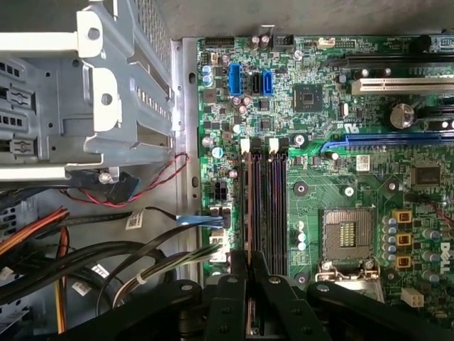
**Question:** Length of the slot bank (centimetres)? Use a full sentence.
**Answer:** The longest side of the slot bank is approximately 8.7 cm.

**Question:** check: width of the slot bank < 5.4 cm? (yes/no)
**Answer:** yes

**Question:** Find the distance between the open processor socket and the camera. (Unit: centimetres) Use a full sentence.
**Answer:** The z-distance from the camera to the open processor socket is 22.8 cm.

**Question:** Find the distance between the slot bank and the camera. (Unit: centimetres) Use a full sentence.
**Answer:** The camera depth at the slot bank is 22.0 cm.

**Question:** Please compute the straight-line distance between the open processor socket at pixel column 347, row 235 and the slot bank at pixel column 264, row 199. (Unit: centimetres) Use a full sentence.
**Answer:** The distance of the open processor socket from the slot bank is about 7.6 cm.

